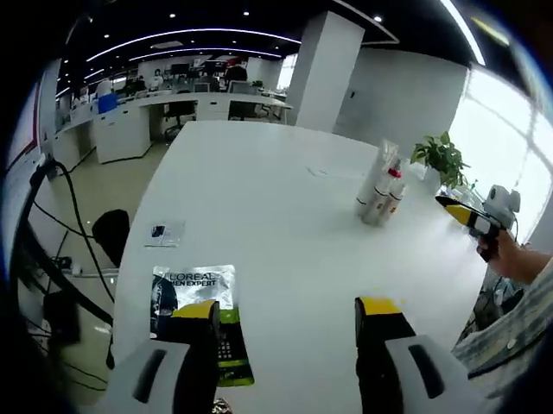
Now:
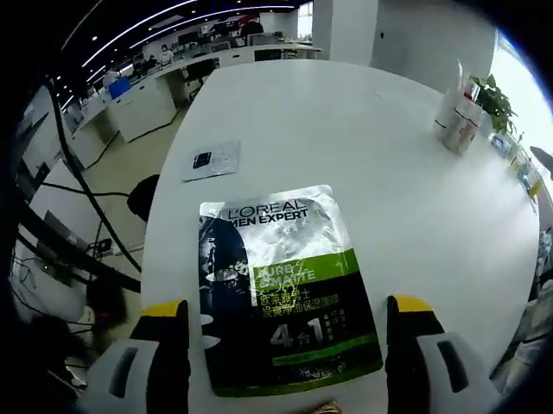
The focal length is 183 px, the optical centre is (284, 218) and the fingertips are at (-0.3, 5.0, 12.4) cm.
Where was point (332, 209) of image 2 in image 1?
[231, 282]
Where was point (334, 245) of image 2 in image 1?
[227, 304]
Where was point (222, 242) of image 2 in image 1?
[165, 293]
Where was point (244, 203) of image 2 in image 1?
[179, 271]
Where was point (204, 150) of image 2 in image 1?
[160, 223]
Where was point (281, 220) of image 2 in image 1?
[199, 285]
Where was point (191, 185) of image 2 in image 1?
[149, 249]
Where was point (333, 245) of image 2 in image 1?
[226, 304]
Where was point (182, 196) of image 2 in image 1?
[143, 257]
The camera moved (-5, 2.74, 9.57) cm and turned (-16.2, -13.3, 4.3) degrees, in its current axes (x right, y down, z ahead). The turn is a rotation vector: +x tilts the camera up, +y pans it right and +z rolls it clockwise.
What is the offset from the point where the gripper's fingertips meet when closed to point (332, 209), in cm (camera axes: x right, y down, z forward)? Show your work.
Same point in image 1: (231, 282)
Lens distortion: too large to triangulate
Estimated depth ≈ 15.2 cm
Right of the camera = (x - centre x) * depth / focal length = (332 - 284) * 15.2 / 183 = 4.0 cm
Down from the camera = (y - centre y) * depth / focal length = (209 - 218) * 15.2 / 183 = -0.7 cm
Offset = (right, down, depth) - fingertips = (4.0, -0.7, 15.2) - (-0.3, 5.0, 12.4) = (4.3, -5.7, 2.8) cm
Between the fingers? no
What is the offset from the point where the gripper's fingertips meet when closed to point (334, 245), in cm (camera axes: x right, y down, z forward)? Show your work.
Same point in image 1: (227, 304)
Lens distortion: too large to triangulate
Estimated depth ≈ 13.3 cm
Right of the camera ≈ 3.8 cm
Down from the camera ≈ 2.0 cm
Offset = (right, down, depth) - fingertips = (3.8, 2.0, 13.3) - (-0.3, 5.0, 12.4) = (4.1, -3.0, 0.9) cm
Between the fingers? no
